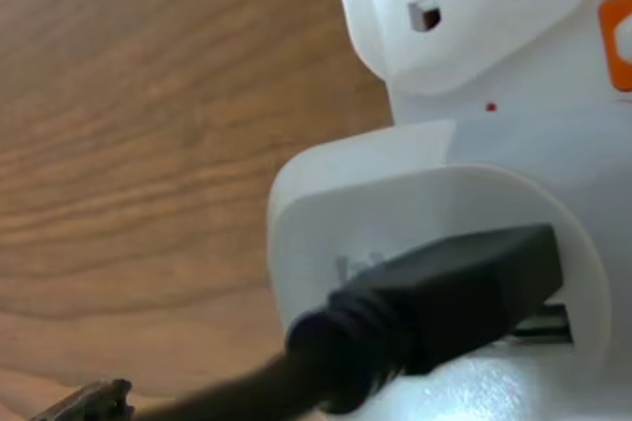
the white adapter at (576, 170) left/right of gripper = Right.
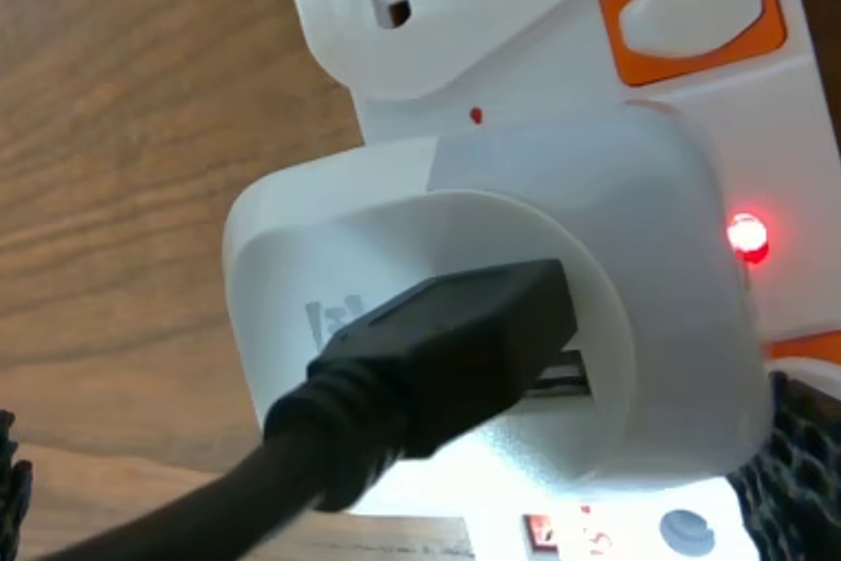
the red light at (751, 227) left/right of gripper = Right.
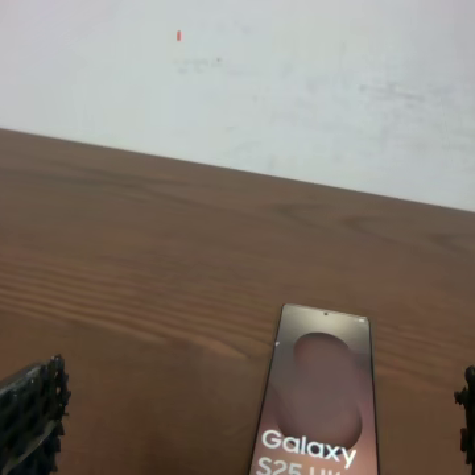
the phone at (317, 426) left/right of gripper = Right.
